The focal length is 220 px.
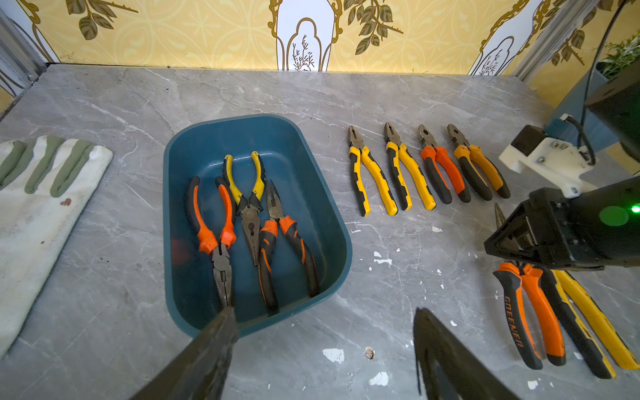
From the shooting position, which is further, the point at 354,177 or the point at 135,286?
the point at 354,177

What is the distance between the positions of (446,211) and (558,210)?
0.138 metres

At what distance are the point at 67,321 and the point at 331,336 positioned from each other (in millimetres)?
255

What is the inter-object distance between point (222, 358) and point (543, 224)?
10.95 inches

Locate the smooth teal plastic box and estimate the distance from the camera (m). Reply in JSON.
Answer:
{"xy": [322, 207], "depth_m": 0.267}

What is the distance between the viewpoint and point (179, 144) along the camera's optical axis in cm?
27.4

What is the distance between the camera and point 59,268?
0.775 feet

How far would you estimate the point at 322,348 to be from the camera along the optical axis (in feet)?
0.745

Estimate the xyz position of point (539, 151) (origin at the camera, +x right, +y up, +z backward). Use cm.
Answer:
(23.5, 4.2, -24.0)

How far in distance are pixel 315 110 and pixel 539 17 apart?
645 millimetres

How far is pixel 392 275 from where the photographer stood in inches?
10.90

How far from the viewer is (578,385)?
235mm

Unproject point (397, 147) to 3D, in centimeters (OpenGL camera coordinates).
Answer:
(12.9, 7.4, -38.3)

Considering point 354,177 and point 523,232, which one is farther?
point 354,177

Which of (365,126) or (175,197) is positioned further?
(365,126)

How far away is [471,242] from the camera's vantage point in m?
0.316

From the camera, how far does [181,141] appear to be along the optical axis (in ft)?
0.902

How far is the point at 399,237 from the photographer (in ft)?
1.006
